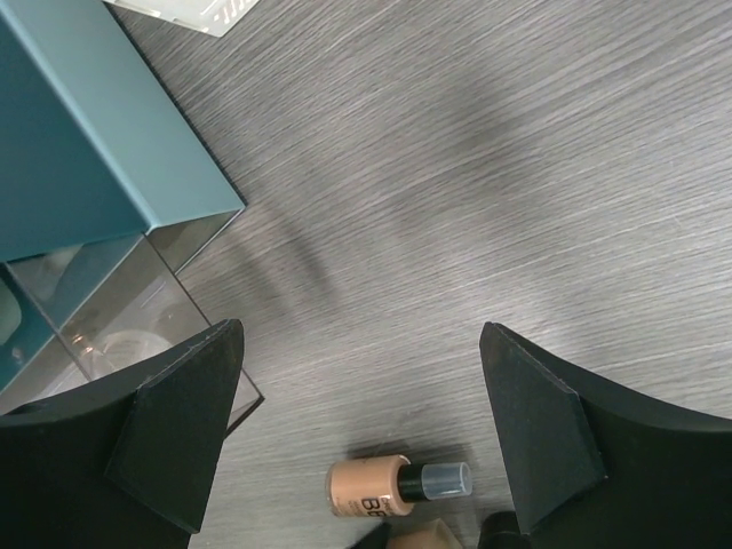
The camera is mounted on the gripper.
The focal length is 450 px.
What's the end-to-end length of the bottle at 374,486? Write numbers in words.
four inches
Say the depth of the bottle at 374,486. Write numbers in words.
eleven inches
